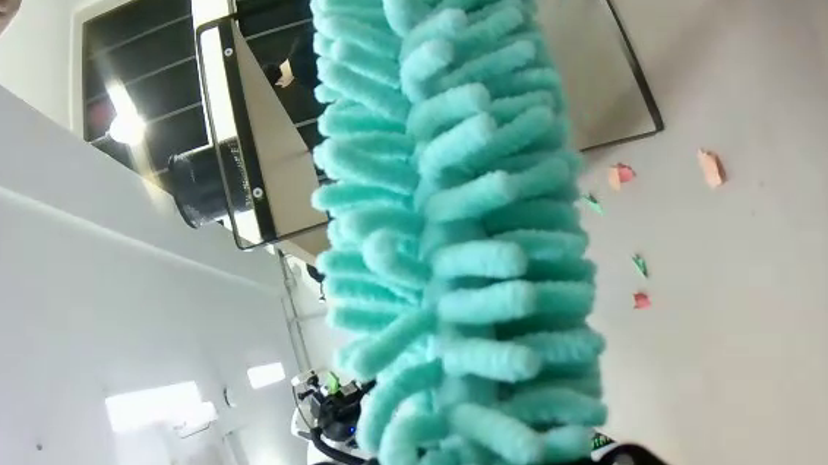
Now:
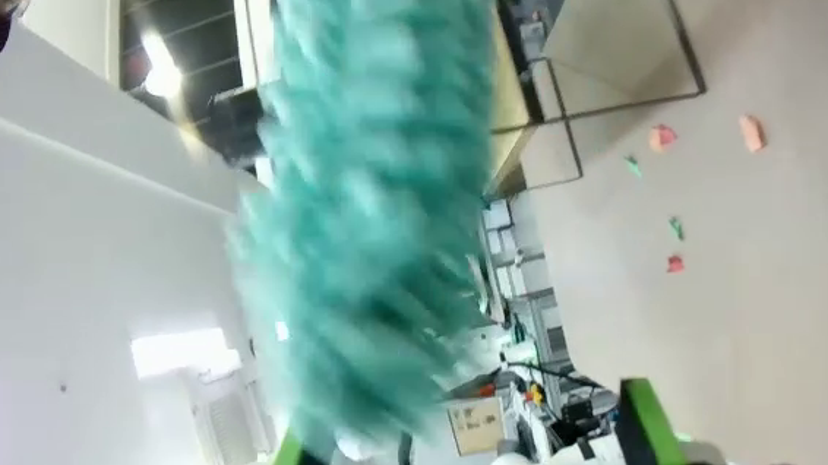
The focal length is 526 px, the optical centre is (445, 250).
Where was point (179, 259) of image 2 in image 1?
[148, 311]
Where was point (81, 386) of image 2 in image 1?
[57, 443]
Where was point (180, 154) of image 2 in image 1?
[147, 206]
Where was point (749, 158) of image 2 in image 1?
[710, 193]
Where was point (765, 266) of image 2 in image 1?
[732, 300]
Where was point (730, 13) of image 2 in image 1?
[684, 50]
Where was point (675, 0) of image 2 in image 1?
[628, 38]
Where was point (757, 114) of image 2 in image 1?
[714, 150]
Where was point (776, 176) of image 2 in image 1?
[737, 211]
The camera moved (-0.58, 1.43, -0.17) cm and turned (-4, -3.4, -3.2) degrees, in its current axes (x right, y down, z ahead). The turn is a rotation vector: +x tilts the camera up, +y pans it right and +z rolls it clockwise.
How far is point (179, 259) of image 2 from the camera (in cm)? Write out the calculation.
In image 1: (148, 311)
Lens distortion: too large to triangulate
Depth by eye ≈ 275.9 cm
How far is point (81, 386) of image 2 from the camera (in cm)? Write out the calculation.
In image 1: (57, 443)
Lens distortion: too large to triangulate
Depth by eye ≈ 170.4 cm
